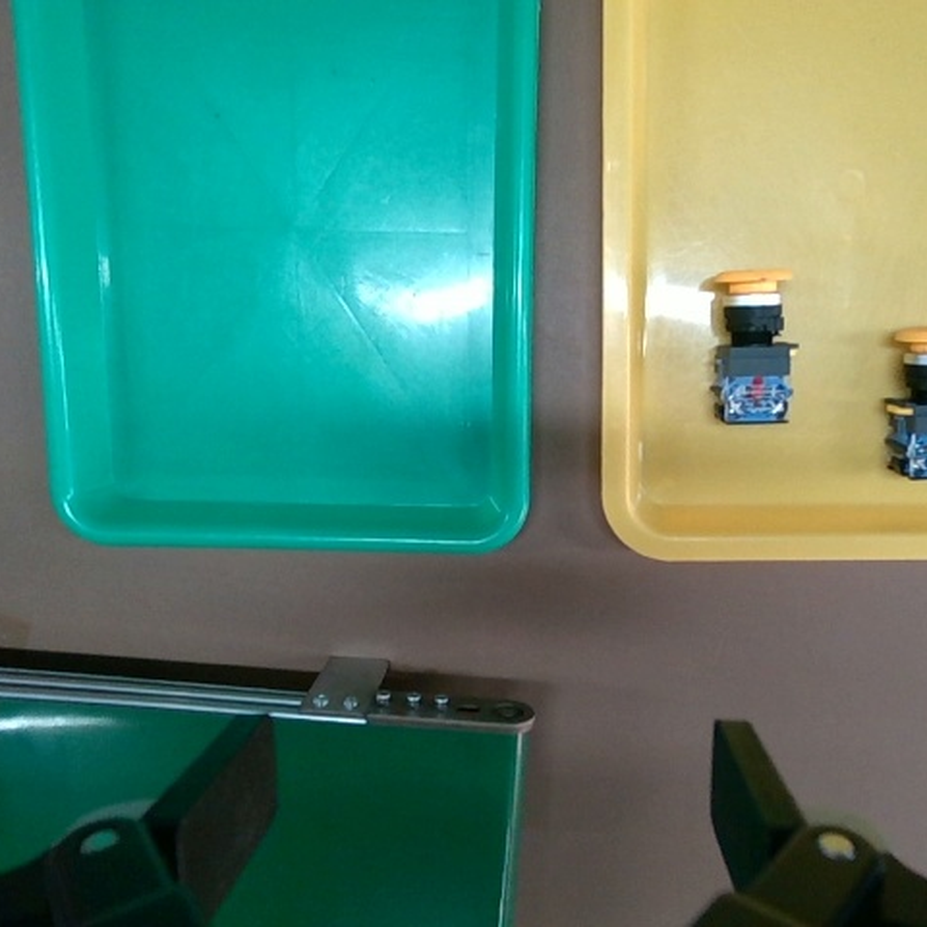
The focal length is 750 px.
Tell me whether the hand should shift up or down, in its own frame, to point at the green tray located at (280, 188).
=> Shift up.
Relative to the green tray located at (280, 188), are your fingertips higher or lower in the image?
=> In the image, the fingertips appear lower than the green tray located at (280, 188).
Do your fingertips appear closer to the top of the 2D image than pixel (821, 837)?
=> Yes.
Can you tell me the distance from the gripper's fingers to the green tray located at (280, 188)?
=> It measures 33.4 cm.
